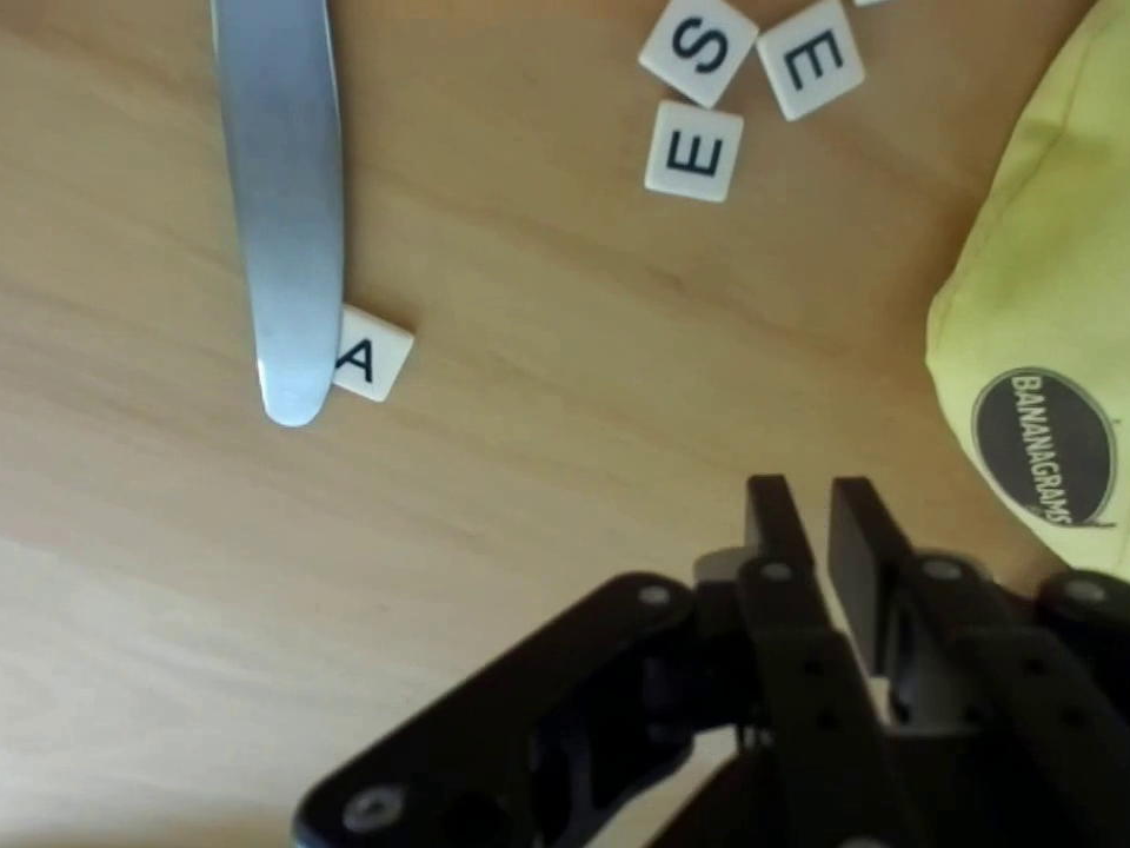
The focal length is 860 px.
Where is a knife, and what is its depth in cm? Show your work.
Position in the image: (274, 57)
Endpoints: (236, 215), (343, 203)
Apparent size = √((343 - 236)² + (215 - 203)²) = 108 px
True size ≈ 2.2 cm
Depth = focal length × true size / apparent size = 860 × 2.2 / 108 = 17.5 cm
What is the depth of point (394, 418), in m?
0.214
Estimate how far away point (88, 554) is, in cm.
22.4
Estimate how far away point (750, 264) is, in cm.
20.4
